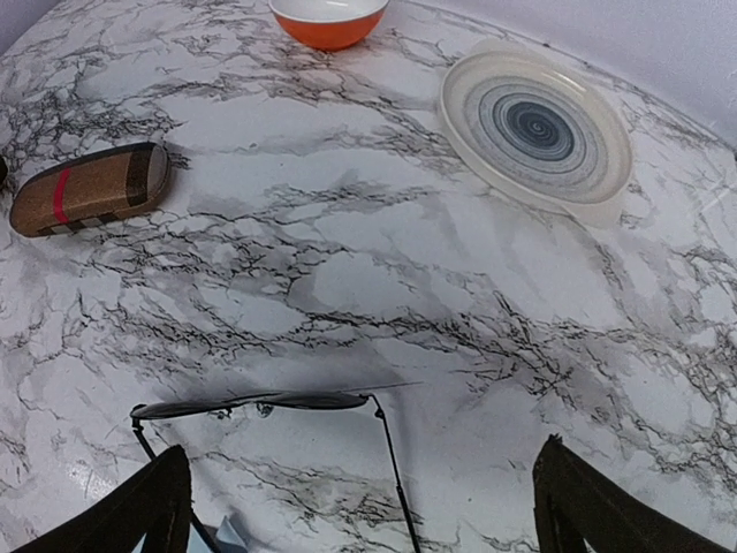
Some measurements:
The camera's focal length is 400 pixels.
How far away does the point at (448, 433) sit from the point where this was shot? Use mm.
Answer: 223 mm
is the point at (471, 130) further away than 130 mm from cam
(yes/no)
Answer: Yes
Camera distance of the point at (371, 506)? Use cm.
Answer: 20.5 cm
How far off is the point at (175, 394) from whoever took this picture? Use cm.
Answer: 22.8 cm
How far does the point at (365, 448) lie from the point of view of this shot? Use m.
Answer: 0.219 m
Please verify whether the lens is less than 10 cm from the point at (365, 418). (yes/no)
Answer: No
